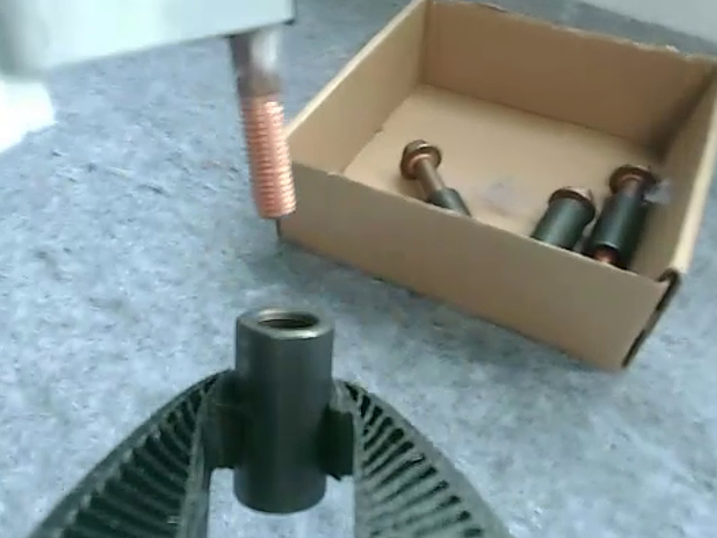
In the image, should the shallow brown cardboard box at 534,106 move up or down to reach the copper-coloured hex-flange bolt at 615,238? Down
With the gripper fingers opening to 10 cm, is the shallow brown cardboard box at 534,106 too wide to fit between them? Yes
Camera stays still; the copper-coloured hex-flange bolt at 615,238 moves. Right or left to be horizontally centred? Left
